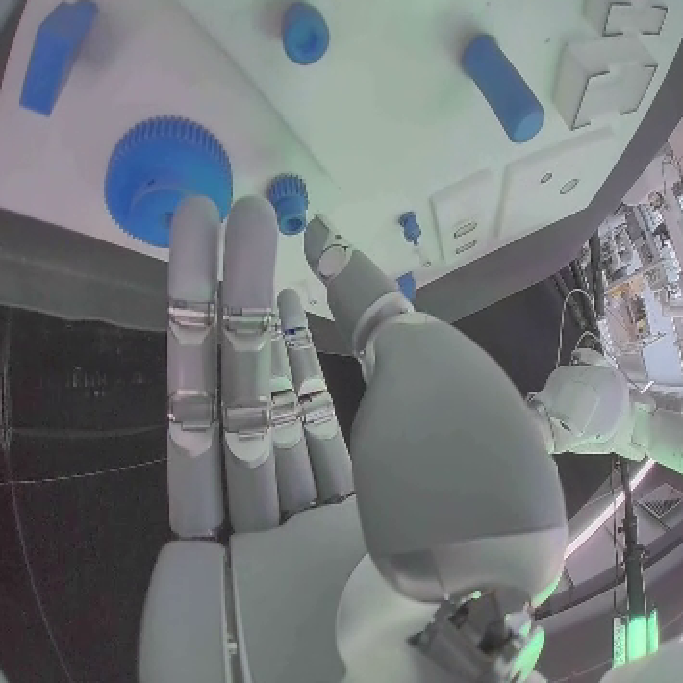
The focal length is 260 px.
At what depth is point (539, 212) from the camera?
218 millimetres

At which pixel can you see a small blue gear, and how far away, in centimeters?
[287, 187], 12.5 centimeters

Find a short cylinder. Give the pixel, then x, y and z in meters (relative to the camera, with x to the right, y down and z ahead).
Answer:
(501, 85), at (0.056, -0.076, 0.065)

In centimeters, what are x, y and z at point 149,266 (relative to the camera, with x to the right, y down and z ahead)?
(-13.5, -4.2, 15.2)

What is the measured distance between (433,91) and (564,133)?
0.461 feet

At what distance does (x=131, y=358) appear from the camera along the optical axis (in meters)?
0.54

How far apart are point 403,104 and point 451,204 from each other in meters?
0.10

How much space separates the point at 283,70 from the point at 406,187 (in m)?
0.11

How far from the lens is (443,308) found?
0.49 meters

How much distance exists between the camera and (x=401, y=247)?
0.23 m

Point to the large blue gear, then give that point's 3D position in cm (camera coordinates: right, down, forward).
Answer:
[168,176], at (-7.2, -5.4, 8.5)

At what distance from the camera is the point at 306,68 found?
2.83 inches

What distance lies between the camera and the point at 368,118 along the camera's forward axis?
99 millimetres

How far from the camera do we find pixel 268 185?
13.1cm

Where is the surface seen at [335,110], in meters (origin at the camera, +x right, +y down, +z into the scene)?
(-0.004, -0.076, 0.092)

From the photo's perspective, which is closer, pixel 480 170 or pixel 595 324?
pixel 480 170

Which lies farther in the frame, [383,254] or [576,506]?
[576,506]

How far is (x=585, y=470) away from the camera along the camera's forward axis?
3.069 feet

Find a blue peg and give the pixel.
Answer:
(304,31)

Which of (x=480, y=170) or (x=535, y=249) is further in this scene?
(x=535, y=249)

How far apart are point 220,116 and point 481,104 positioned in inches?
4.79
